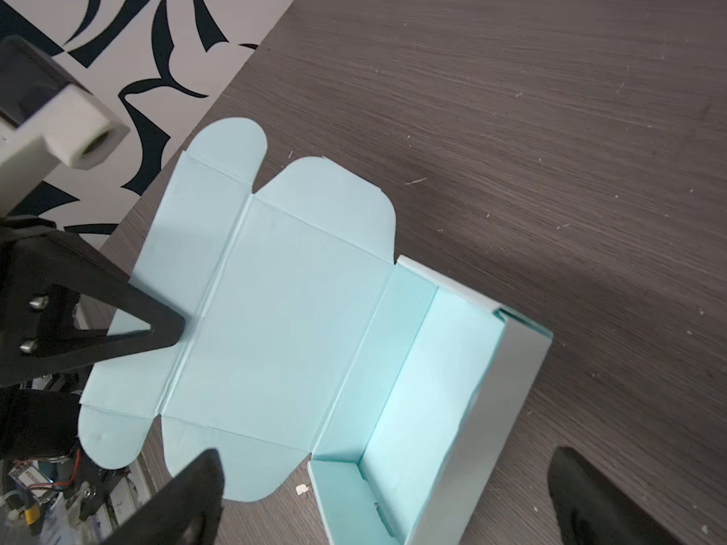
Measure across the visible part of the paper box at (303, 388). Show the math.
True size ≈ 20.7 cm
Endpoints: (254, 499), (388, 199)
Size in pixels = √((388 − 254)² + (499 − 199)²) = 329 px
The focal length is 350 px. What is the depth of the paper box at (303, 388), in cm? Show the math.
Distance = focal length × true size ÷ size in pixels = 350 × 20.7 ÷ 329 = 22.0 cm
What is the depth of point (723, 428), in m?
0.191
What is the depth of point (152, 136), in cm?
59.6
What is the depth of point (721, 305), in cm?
21.1
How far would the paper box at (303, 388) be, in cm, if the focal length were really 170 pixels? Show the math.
Distance = focal length × true size ÷ size in pixels = 170 × 20.7 ÷ 329 = 10.7 cm
